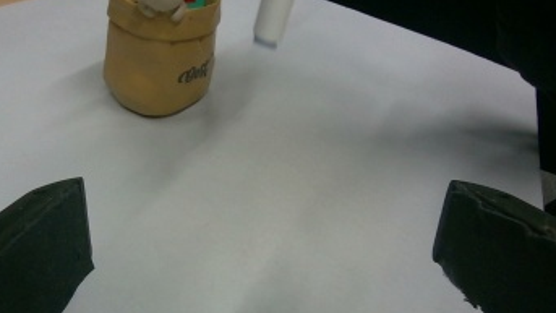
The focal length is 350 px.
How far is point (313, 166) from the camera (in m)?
0.253
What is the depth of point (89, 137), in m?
0.238
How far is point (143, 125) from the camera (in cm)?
25.5
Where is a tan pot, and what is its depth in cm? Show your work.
Pixel: (161, 51)
Opposite edges: (107, 45), (212, 53)
Size in pixels = √((212 - 107)² + (53 - 45)²) = 105 px
Physical size ≈ 7.3 cm
Distance from the camera = focal length × physical size / size in pixels = 350 × 7.3 / 105 = 24.3 cm
